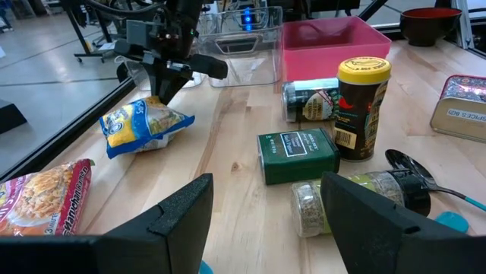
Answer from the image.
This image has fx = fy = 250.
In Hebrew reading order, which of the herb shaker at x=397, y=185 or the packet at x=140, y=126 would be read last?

The packet

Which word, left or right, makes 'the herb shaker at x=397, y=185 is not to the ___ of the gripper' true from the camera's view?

Left

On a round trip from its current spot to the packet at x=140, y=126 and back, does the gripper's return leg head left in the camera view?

No

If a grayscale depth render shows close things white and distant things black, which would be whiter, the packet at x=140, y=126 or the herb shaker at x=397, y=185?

The herb shaker

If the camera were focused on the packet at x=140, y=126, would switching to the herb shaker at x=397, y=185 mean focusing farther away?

No

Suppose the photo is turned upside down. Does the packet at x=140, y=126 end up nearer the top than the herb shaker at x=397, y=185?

No

